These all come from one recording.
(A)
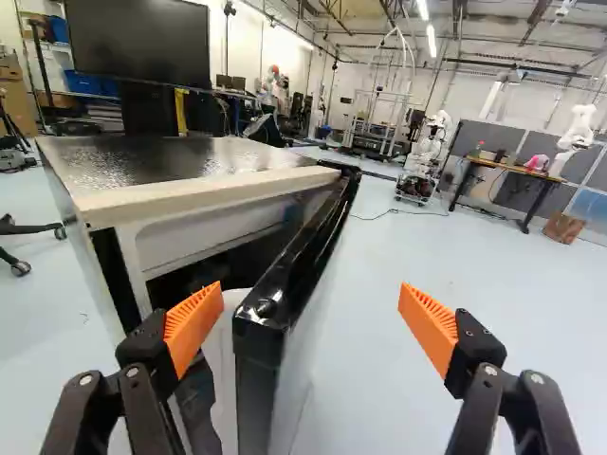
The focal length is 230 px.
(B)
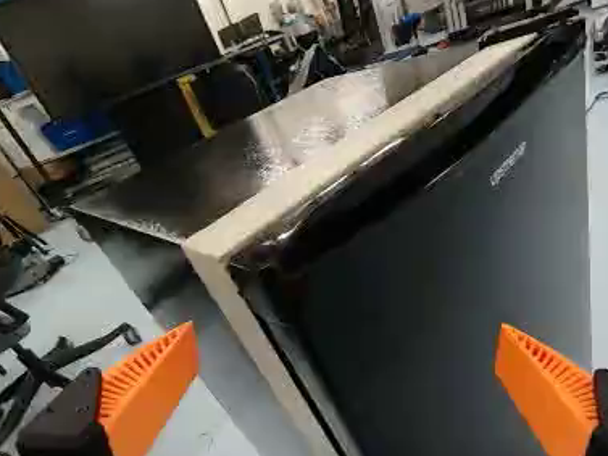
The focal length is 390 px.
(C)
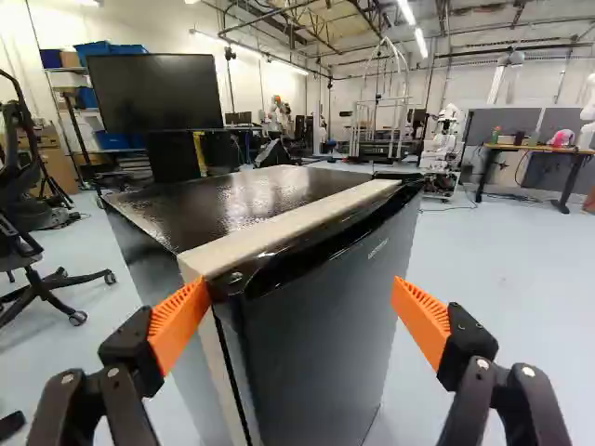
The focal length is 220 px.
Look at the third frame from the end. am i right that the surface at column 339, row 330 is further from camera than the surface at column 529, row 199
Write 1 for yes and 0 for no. 0
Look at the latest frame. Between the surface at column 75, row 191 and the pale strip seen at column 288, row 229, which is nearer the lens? Closer: the pale strip seen at column 288, row 229
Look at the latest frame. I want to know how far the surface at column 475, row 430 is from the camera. Roughly 8 cm from the viewpoint.
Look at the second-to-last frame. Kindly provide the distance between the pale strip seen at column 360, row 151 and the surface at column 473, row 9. My estimate is 718 cm.
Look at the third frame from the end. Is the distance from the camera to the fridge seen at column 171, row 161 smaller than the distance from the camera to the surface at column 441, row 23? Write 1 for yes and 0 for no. 1
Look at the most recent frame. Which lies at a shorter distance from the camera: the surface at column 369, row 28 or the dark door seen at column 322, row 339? Should be the dark door seen at column 322, row 339.
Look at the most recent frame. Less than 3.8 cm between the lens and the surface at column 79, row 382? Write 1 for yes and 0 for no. 0
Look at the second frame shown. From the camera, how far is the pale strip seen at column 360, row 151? The pale strip seen at column 360, row 151 sits about 26 cm away.
